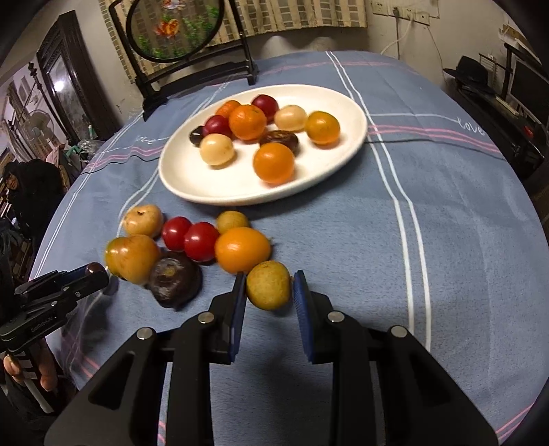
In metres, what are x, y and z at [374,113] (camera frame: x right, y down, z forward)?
(0.144, -0.155, 0.240)

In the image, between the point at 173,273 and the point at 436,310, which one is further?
the point at 173,273

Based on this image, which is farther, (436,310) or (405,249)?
(405,249)

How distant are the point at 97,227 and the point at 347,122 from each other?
38.0cm

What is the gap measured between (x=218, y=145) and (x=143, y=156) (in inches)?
8.57

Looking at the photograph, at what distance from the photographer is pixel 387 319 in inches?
4.45

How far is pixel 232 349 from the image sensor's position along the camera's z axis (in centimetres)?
6.7

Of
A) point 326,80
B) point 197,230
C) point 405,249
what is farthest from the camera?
point 326,80

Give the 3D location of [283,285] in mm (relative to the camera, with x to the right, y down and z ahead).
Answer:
(6, 33, 111)

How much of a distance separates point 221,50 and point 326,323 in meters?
0.623

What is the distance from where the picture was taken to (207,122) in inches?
9.61

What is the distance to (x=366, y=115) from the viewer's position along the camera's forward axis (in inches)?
9.54

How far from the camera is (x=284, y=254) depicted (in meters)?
0.159

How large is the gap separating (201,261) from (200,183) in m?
0.101

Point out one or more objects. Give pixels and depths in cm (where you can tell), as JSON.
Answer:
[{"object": "orange fruit", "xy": [242, 249], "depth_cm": 14.0}, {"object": "striped blue tablecloth", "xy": [446, 223], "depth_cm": 13.3}, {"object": "white oval plate", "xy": [192, 192]}, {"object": "small yellow fruit", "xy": [268, 289], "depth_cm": 10.8}, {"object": "round panel", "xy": [175, 38]}]

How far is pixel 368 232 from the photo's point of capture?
0.150 meters

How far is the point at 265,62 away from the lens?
0.533 m

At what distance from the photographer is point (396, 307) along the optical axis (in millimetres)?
115
